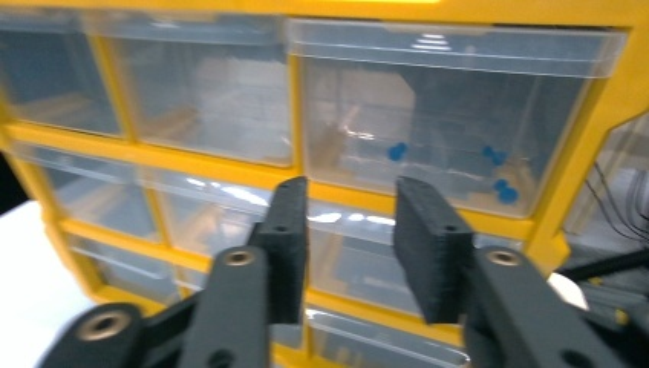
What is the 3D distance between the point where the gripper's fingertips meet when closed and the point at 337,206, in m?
0.07

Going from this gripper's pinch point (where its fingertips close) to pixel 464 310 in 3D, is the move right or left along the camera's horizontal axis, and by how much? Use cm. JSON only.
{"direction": "right", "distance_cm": 2.5}

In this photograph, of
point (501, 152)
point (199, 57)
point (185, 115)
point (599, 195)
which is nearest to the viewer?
point (501, 152)

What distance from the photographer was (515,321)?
2.16 inches

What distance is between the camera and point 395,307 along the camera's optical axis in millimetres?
220

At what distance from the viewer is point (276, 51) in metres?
0.16

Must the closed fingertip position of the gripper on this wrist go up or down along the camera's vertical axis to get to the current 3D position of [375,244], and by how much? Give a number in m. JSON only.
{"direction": "down", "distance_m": 0.030}

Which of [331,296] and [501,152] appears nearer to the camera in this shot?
[501,152]

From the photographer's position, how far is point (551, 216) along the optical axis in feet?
0.47

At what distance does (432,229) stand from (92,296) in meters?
0.40

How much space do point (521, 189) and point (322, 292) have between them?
0.475 ft

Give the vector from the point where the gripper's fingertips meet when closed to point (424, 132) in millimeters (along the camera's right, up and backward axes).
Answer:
(39, 31, -45)

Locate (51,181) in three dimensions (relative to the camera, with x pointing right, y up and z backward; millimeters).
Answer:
(-233, 2, -282)

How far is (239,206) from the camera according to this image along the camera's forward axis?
21.1cm

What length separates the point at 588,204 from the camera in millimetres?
1293

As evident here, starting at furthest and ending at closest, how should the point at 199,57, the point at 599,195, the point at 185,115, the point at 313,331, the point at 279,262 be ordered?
the point at 599,195 → the point at 313,331 → the point at 185,115 → the point at 199,57 → the point at 279,262

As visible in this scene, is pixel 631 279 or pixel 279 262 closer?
pixel 279 262

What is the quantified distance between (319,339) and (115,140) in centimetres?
21.7

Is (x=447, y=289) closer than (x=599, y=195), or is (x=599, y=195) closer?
(x=447, y=289)

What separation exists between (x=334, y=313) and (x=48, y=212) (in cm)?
27.0

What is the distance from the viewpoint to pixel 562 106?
130mm

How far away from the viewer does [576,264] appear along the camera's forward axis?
1.25m

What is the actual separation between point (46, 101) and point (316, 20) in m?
0.22

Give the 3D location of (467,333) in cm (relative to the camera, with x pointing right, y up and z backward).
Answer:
(3.3, -3.4, -7.5)

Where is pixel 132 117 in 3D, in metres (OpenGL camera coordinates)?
(-0.122, 0.042, -0.211)

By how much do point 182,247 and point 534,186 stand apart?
0.24m

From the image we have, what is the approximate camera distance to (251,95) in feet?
0.57
